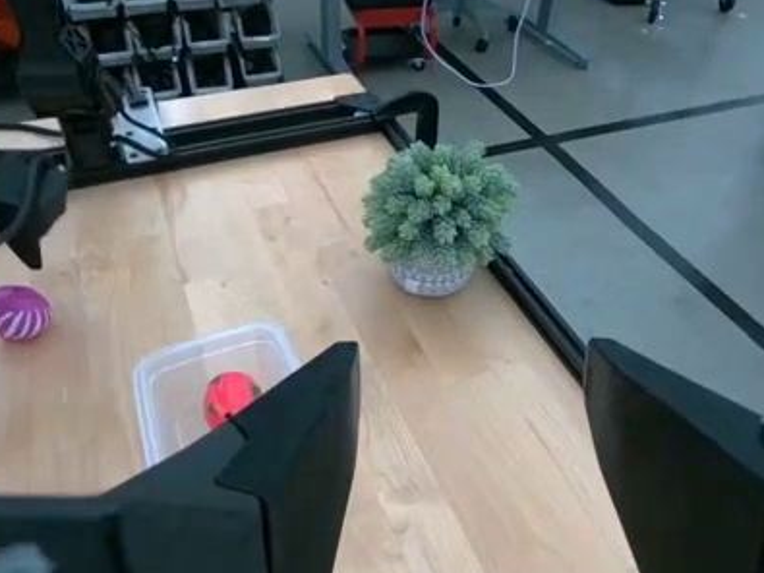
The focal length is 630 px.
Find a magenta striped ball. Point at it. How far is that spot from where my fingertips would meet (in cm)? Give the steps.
Where the fingertips would meet: at (472, 367), depth ≈ 10.9 cm
Magenta striped ball: at (18, 304), depth ≈ 54.3 cm
Forward = object depth - fingertip depth = 54.3 - 10.9 = 43.4 cm
Right of the fingertips ≈ -35.3 cm
Down from the fingertips ≈ 2.0 cm
Distance = sqrt(forward^2 + right^2 + down^2) = sqrt(43.4^2 + (-35.3)^2 + 2.0^2) = 56.0 cm
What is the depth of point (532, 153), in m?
2.450
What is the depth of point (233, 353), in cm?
56.2
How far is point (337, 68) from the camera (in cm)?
287.6
